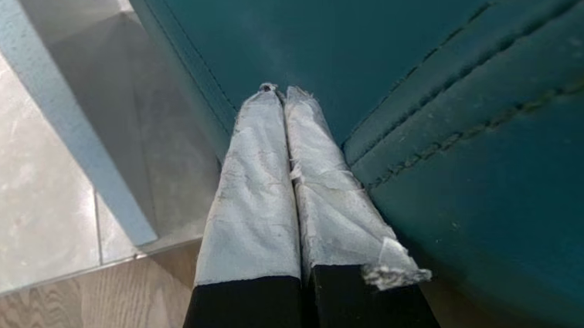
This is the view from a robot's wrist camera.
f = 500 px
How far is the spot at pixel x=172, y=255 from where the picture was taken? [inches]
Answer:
33.6 inches
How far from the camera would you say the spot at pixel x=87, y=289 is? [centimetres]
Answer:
81.4 centimetres
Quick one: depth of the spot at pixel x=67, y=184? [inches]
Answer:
36.3 inches
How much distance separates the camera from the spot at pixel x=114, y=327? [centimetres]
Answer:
78.5 centimetres
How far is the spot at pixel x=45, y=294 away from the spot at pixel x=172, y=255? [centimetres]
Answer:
21.8 centimetres
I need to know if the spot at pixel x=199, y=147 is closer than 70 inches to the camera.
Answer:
yes
